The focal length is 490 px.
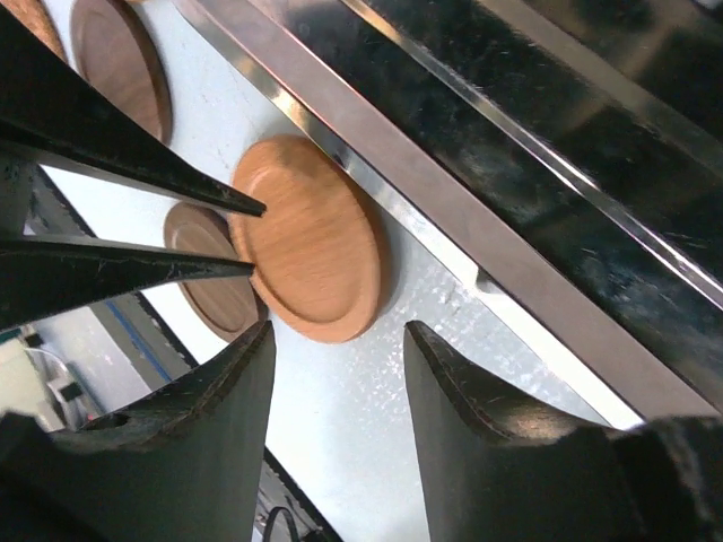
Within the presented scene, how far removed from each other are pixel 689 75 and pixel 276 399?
263 millimetres

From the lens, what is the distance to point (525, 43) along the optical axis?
4.75 inches

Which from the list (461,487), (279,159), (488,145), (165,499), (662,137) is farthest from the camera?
(279,159)

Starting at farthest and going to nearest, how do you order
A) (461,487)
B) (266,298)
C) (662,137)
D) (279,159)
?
1. (266,298)
2. (279,159)
3. (662,137)
4. (461,487)

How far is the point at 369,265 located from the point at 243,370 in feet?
0.293

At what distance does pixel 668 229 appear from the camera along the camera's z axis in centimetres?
11.7

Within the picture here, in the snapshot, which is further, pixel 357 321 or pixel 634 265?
pixel 357 321

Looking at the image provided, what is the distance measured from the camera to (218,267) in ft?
0.551

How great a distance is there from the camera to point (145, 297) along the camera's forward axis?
0.391 meters

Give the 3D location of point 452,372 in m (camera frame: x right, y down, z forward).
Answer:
(0.019, 0.021, 0.101)

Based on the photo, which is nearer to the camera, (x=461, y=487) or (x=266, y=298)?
(x=461, y=487)

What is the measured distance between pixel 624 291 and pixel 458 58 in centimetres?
7.7

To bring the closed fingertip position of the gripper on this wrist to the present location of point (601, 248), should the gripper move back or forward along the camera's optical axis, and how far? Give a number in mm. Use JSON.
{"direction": "back", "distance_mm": 20}

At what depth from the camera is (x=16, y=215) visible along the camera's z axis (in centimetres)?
14.5

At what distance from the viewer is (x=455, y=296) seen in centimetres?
17.0

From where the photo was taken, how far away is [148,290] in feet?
1.229

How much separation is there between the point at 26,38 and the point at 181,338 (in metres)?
0.299

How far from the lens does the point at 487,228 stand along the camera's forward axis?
0.145m

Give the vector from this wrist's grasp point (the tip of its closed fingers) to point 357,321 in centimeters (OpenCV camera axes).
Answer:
(0.5, 0.3, 5.0)

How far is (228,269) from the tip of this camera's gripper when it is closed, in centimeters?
5.0

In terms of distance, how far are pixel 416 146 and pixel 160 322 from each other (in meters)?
0.305

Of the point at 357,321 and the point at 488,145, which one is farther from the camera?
the point at 357,321

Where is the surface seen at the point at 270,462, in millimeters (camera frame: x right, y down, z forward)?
(-67, 141, 355)

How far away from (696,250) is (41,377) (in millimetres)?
1082

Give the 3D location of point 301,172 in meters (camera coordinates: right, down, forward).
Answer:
(-0.023, -0.038, 0.186)

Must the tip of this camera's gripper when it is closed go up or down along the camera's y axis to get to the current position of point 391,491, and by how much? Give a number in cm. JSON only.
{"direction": "down", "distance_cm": 9.9}

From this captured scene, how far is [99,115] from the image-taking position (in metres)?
0.121
